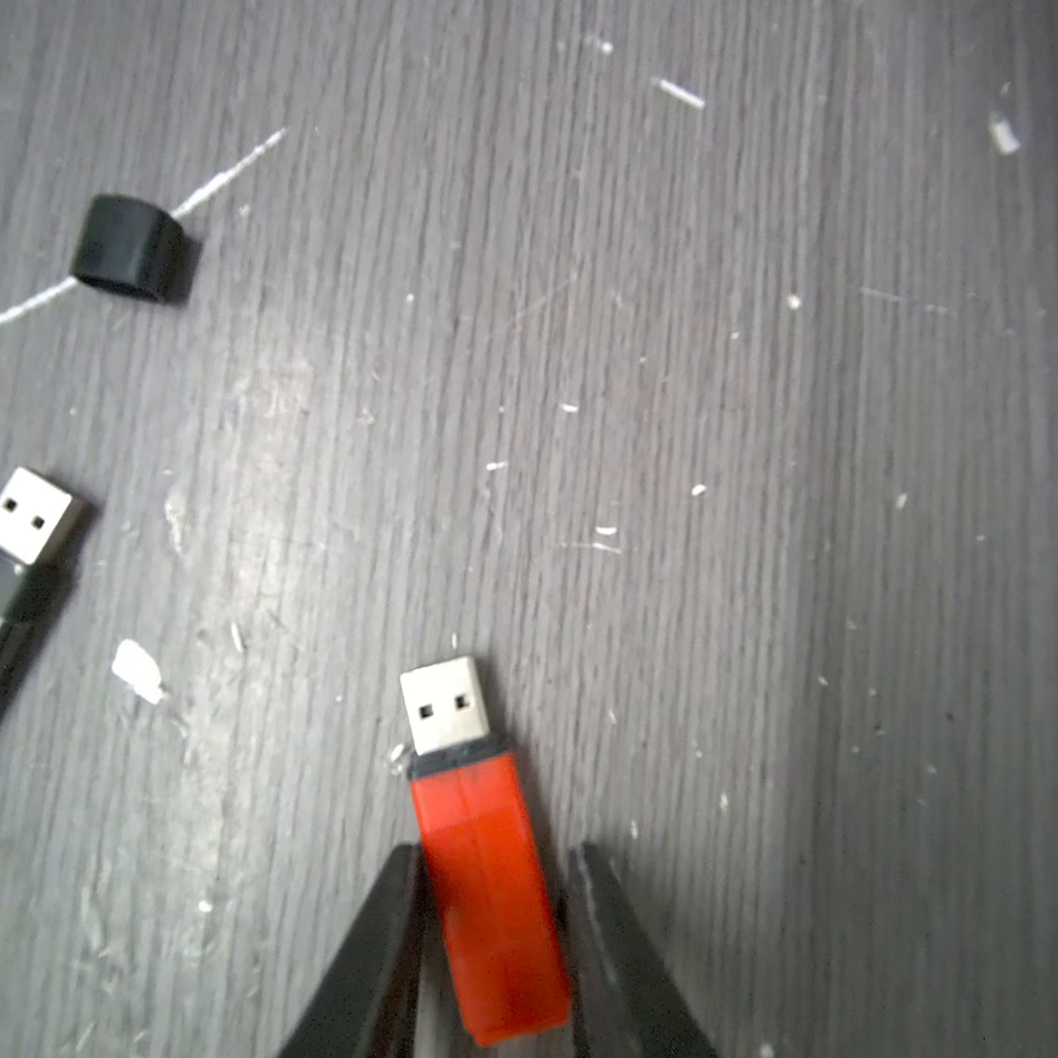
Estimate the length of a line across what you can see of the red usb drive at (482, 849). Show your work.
Actual size ≈ 1.7 cm
Opposite edges: (427, 862), (536, 837)
Size in pixels = √((536 - 427)² + (862 - 837)²) = 112 px
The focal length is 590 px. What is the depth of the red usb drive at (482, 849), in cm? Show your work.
Depth = focal length · actual size / size in pixels = 590 · 1.7 / 112 = 9.0 cm
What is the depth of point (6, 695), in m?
0.106
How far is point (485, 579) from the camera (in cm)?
10.3
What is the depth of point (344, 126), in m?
0.113
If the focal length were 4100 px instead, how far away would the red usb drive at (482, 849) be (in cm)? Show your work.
Depth = focal length · actual size / size in pixels = 4100 · 1.7 / 112 = 62.2 cm
